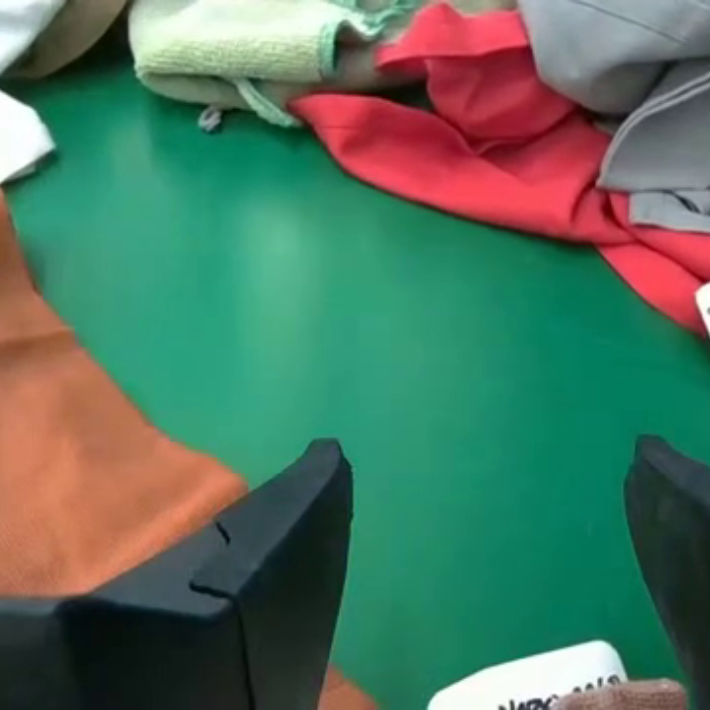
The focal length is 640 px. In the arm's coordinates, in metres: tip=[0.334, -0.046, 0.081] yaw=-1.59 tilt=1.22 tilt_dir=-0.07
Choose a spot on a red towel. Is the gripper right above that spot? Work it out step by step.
Red towel: pixel (494, 158)
Spot straight below the gripper: (431, 671)
Error right in the image ≈ 0.024 m
Error up in the image ≈ 0.208 m
Image right, in the arm's axes = (cos(yaw), sin(yaw)) = (cos(-1.59), sin(-1.59)) = (-0.019, -1.000)
Image up, in the arm's axes = (-sin(yaw), cos(yaw)) = (1.000, -0.019)
Move = error right × image right + error up × image up = 0.024 × (-0.019, -1.000) + 0.208 × (1.000, -0.019) = (0.208, -0.028) m
New position = tip + move = (0.334, -0.046) + (0.208, -0.028) = (0.542, -0.074) m
Length of the move = √(0.208² + (-0.028)²) = 0.210 m
Lined up (within 0.02 m)? 0.210 ≥ 0.02, so no
